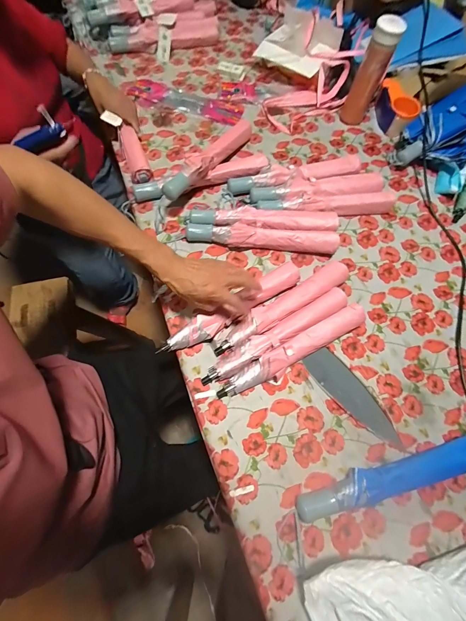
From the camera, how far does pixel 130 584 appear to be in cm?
97.0

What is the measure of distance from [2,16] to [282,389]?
1.053 meters

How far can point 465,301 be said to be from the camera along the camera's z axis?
635 mm

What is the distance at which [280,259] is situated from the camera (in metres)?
0.650

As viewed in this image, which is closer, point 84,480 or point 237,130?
point 84,480

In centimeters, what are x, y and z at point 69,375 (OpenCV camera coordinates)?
(-28.8, 11.4, 48.5)

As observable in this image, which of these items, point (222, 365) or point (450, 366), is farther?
point (450, 366)

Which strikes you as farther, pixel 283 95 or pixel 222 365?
pixel 283 95

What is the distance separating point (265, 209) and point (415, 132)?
0.519 metres

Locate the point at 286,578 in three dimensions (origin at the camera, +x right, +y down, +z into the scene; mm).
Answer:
(82, 410, 423)

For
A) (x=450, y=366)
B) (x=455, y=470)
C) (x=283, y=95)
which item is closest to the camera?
(x=455, y=470)

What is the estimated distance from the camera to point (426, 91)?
83.2cm

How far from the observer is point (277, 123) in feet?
2.745

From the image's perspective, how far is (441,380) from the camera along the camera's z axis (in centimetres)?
56.3

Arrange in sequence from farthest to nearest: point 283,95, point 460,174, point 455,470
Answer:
point 283,95 → point 460,174 → point 455,470

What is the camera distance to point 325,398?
1.752ft

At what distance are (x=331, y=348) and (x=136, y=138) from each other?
2.422ft

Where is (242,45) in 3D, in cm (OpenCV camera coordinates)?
(3.5, -95.9, 100.1)

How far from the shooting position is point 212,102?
85.4 cm

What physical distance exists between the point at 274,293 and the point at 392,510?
434 millimetres

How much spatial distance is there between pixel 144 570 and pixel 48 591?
0.314 m

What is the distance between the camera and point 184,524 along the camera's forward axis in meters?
1.031

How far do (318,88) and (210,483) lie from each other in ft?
3.750
